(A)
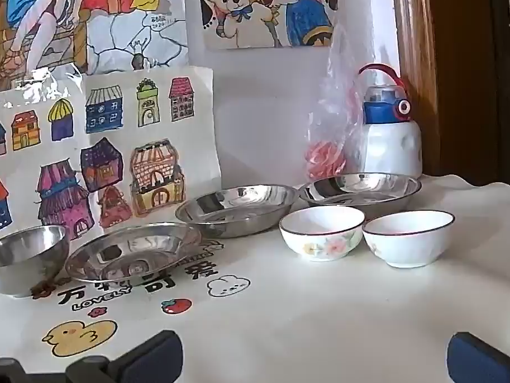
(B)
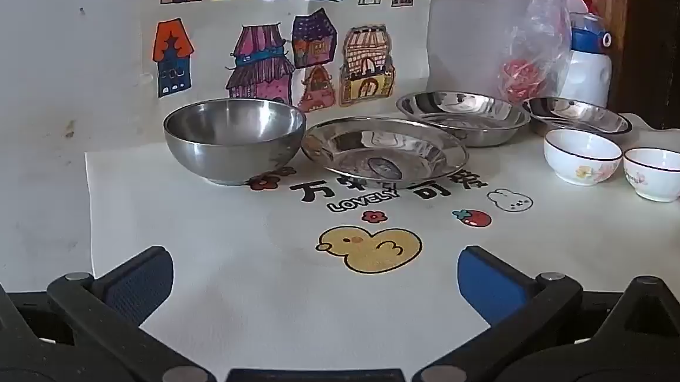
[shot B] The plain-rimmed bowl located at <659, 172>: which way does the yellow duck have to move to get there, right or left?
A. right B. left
A
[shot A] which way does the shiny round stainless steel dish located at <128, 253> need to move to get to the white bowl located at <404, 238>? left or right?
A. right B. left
A
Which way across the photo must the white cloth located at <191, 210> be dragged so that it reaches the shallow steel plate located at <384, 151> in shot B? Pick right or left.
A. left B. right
B
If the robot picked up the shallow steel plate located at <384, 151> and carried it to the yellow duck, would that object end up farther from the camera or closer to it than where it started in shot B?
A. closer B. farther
A
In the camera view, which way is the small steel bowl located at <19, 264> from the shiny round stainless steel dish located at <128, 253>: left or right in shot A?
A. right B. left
B
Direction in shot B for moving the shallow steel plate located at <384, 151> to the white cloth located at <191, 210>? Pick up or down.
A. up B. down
B
